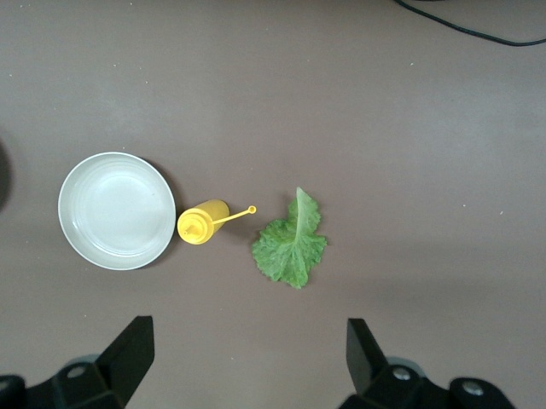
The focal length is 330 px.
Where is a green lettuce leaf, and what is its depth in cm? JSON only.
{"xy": [288, 249], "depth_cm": 54.4}
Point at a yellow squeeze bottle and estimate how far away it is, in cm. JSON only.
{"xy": [201, 221], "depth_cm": 41.3}
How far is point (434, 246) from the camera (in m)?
0.562
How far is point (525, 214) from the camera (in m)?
0.551
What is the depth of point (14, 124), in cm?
55.8
